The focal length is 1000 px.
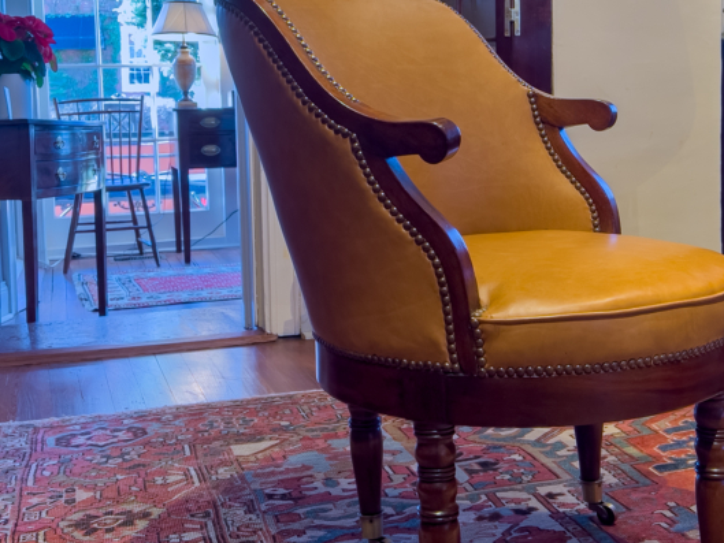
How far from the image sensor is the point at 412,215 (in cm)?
144

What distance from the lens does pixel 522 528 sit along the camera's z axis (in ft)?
6.46

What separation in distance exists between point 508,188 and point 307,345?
1751 millimetres

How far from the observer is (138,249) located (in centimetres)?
648

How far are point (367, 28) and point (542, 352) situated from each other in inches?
31.3

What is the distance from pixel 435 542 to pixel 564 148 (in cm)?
86

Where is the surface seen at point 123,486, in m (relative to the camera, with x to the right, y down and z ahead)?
(-0.52, 0.46, 2.29)

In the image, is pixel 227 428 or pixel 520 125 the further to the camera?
pixel 227 428

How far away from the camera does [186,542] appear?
1.98 meters

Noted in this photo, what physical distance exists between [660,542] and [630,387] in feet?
1.93

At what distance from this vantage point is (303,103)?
1528 millimetres

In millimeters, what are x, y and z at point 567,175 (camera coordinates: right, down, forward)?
(407, -190, 1959)

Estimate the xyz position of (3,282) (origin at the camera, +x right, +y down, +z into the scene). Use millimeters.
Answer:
(-1672, 42, 4835)

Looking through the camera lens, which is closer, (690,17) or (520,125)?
(520,125)

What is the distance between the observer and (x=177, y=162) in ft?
19.2

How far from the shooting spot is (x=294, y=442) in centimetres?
255

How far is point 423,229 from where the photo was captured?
4.69ft

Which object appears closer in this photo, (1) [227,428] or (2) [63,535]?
(2) [63,535]

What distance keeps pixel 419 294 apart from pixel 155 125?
5.49m

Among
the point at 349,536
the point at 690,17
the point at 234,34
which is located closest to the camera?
the point at 234,34

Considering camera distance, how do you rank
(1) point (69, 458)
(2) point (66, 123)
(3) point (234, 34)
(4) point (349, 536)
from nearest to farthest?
(3) point (234, 34)
(4) point (349, 536)
(1) point (69, 458)
(2) point (66, 123)

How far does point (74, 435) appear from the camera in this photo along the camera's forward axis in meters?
2.66

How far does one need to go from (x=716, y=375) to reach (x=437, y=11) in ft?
3.00
